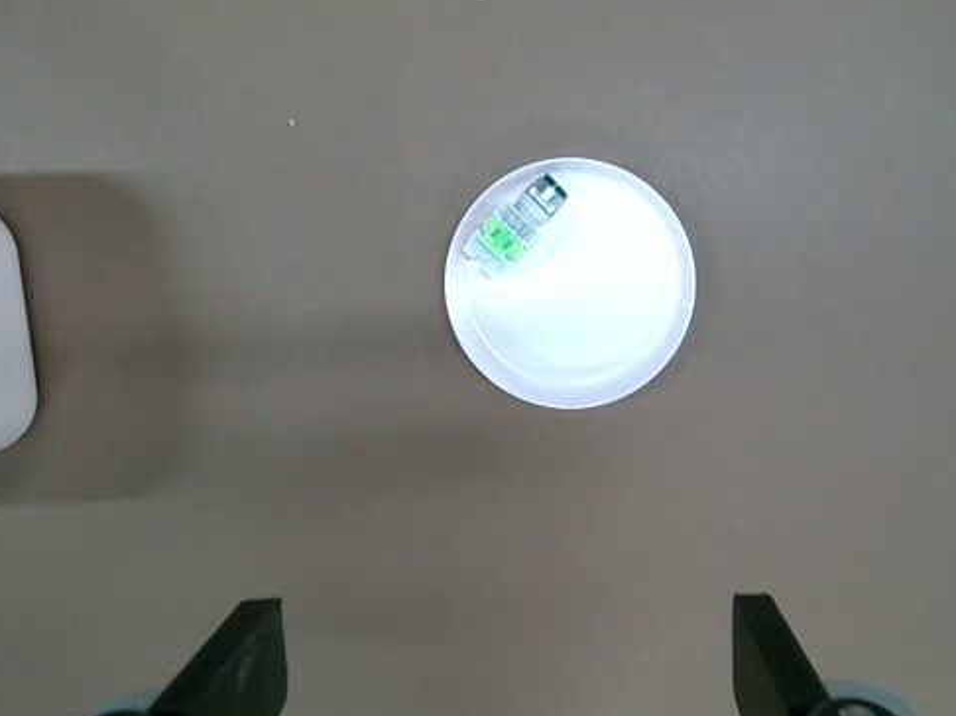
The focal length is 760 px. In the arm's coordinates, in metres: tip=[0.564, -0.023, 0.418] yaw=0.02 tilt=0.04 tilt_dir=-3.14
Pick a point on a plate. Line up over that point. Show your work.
Plate: pixel (569, 331)
Where the gripper would land: (564, 348)
Error right in the image ~ 0.003 m
Error up in the image ~ 0.014 m
Image right, in the arm's axes = (cos(yaw), sin(yaw)) = (cos(0.02), sin(0.02)) = (1.000, 0.020)
Image up, in the arm's axes = (-sin(yaw), cos(yaw)) = (-0.020, 1.000)
Move = error right * image right + error up * image up = 0.003 * (1.000, 0.020) + 0.014 * (-0.020, 1.000) = (0.003, 0.014) m
Goal = tip + move = (0.564, -0.023) + (0.003, 0.014) = (0.567, -0.009) m
Distance to move = sqrt(0.003**2 + 0.014**2) = 0.014 m
Lined up to begin with (within 0.02 m)? 0.014 < 0.02, so yes
